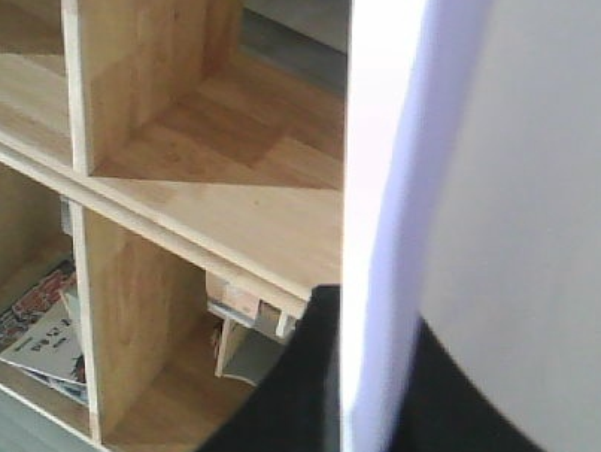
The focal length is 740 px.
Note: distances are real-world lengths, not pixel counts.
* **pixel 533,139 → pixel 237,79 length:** 0.549 metres
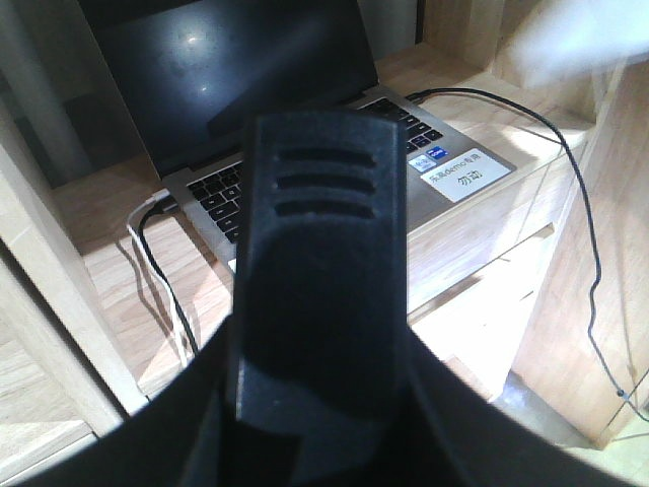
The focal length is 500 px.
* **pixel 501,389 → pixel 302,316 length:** 1.130 metres
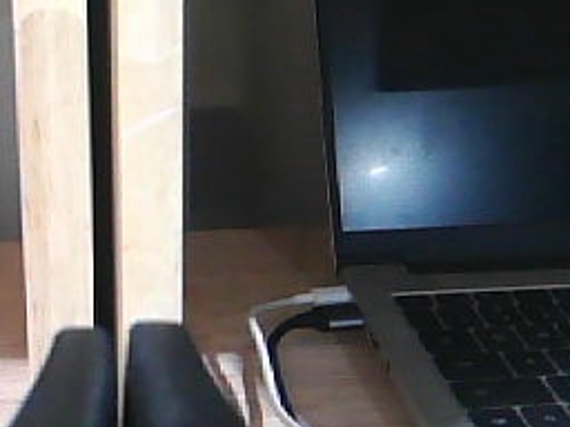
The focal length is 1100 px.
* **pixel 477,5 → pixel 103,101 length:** 0.341 metres
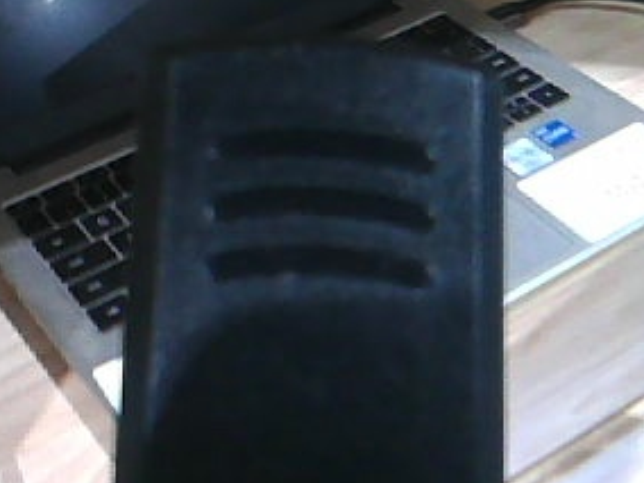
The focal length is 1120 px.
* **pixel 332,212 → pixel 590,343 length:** 0.488 metres
